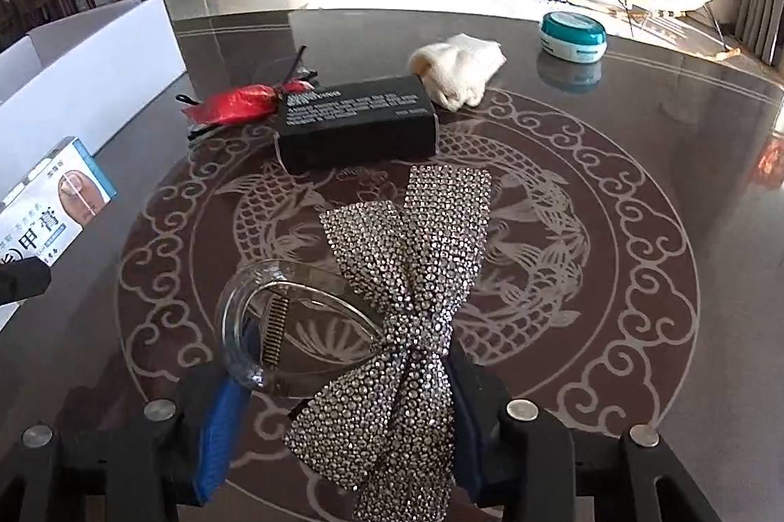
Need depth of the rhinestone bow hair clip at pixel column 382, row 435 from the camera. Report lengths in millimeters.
Depth: 93 mm.
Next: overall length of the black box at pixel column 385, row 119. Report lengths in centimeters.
around 10.0 cm
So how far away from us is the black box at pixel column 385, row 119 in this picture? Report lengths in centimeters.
The depth is 25.7 cm.
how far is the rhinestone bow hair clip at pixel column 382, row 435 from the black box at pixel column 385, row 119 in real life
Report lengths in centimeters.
The distance is about 20.1 cm.
